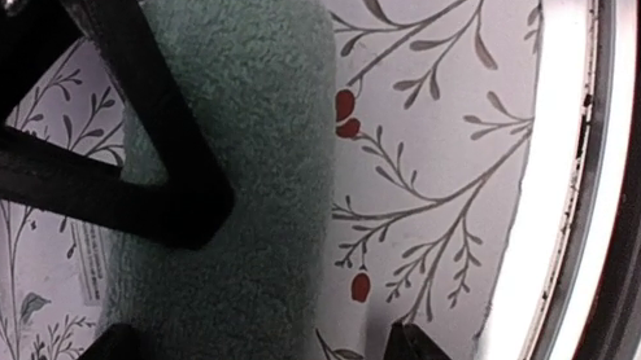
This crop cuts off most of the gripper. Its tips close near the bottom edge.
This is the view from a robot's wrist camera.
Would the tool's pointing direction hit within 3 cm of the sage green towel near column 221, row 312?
Yes

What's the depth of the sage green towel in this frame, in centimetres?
9.2

